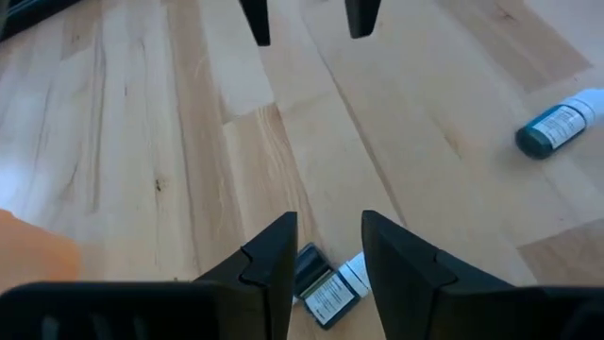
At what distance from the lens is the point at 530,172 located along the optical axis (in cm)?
15.6

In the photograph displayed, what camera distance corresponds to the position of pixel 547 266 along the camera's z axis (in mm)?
137

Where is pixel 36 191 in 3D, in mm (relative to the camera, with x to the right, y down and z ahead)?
(-229, 15, 259)

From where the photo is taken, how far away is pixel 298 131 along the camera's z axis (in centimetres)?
20.7

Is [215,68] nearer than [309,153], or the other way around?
[309,153]

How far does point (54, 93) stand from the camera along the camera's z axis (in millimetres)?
316

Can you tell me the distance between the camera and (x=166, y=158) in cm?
23.2

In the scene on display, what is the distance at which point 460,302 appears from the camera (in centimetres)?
5.0

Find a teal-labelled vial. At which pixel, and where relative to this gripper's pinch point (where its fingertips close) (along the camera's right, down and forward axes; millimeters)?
[559,123], offset (112, -43, 35)

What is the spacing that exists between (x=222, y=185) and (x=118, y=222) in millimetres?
84

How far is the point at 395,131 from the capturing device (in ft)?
0.61

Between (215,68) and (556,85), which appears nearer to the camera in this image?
(556,85)

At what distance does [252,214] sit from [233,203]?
0.055 feet

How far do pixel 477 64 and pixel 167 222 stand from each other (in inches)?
8.90

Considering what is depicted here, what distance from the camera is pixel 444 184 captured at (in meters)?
0.17

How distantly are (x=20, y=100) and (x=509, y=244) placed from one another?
1.507 ft

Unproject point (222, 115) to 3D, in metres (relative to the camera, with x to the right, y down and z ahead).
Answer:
(-0.063, -0.044, 0.234)

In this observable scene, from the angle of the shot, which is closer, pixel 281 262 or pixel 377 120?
pixel 281 262
